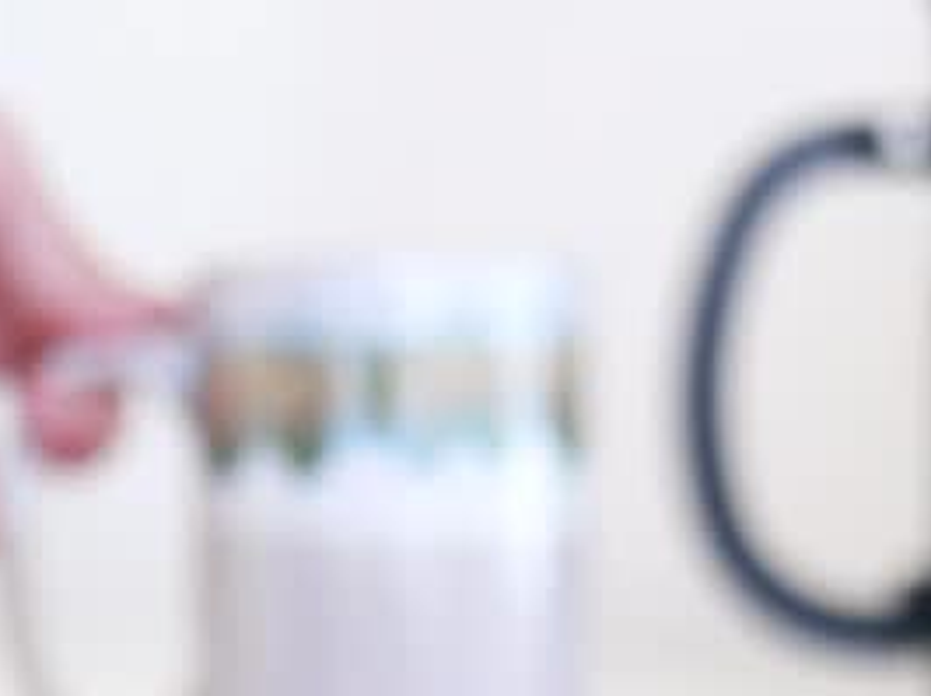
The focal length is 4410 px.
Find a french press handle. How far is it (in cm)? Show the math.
Location: (708, 389)
Edge pixels: (785, 145), (799, 627)
Apparent span = √((799 − 785)² + (627 − 145)²) = 482 px
True span ≈ 10.1 cm
Depth = focal length × true span ÷ apparent span = 4410 × 10.1 ÷ 482 = 92.4 cm
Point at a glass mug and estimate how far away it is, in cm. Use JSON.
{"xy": [362, 561], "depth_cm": 83.8}
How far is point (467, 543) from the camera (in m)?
0.842
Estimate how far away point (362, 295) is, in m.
0.833
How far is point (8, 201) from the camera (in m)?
0.938
